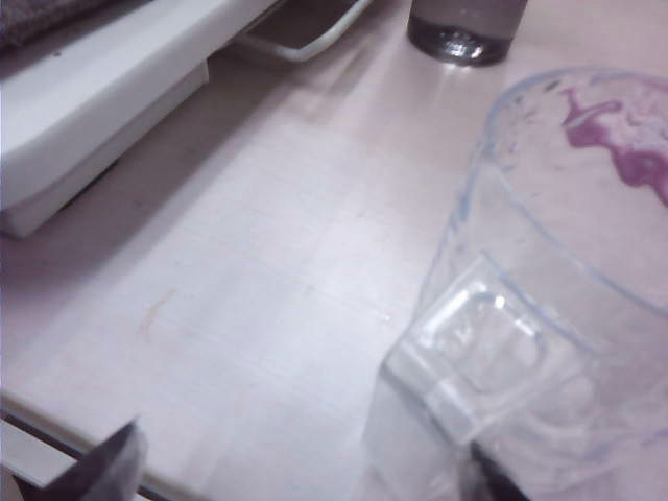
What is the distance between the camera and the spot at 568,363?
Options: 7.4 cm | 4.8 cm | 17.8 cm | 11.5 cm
17.8 cm
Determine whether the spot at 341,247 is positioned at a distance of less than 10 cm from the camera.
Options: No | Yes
No
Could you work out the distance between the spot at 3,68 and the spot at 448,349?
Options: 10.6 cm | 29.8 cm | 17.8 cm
17.8 cm
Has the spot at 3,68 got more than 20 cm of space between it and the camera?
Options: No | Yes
No
